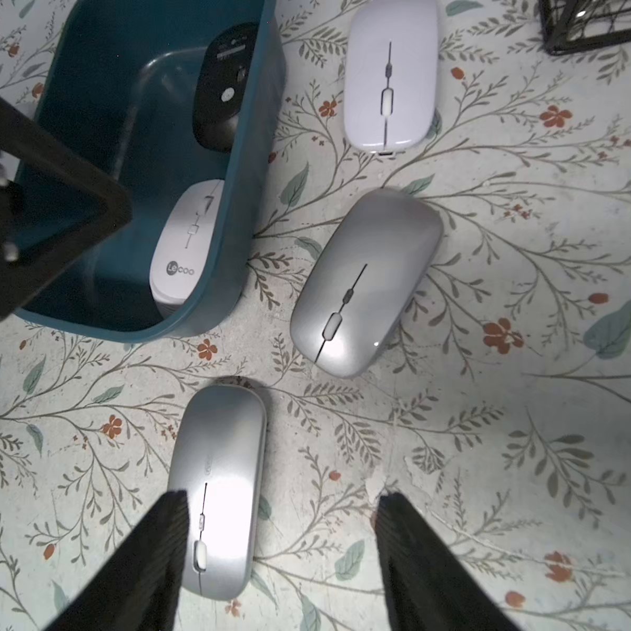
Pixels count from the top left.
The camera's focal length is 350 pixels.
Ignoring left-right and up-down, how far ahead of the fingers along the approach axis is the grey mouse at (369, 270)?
4.9 inches
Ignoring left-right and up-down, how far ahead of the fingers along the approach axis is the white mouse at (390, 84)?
7.6 inches
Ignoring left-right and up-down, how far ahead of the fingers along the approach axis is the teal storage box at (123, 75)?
11.2 inches
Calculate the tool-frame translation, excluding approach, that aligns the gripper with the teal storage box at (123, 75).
5.5 inches left, 4.7 inches up
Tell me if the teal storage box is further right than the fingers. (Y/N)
N
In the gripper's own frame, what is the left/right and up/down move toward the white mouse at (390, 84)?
2.4 inches right, 4.2 inches up
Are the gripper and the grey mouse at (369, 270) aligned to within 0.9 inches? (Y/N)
N
